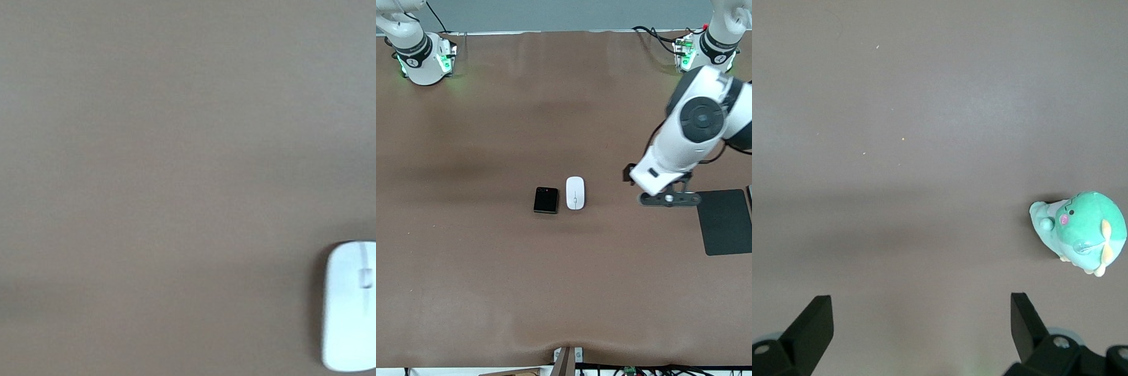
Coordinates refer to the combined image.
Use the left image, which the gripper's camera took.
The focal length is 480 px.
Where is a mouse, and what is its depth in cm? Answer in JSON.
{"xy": [361, 307], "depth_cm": 37.4}
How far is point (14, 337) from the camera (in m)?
0.407
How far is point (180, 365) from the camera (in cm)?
41.2
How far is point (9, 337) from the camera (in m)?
0.407
